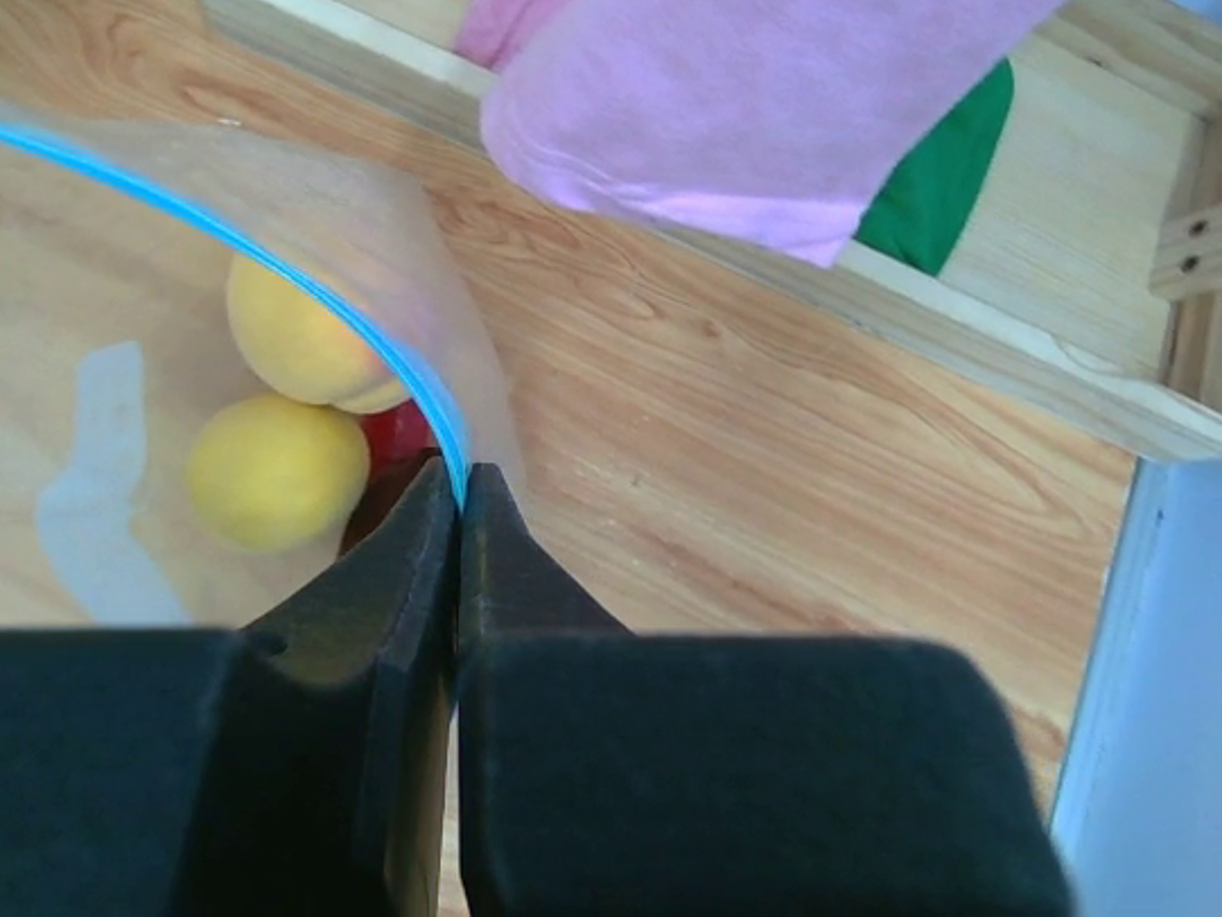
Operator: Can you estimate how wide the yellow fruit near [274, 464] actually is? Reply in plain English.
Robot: The yellow fruit near [274, 464] has a width of 6.3 cm.
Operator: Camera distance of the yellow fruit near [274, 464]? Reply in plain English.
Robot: The scene depth at the yellow fruit near [274, 464] is 31.4 cm.
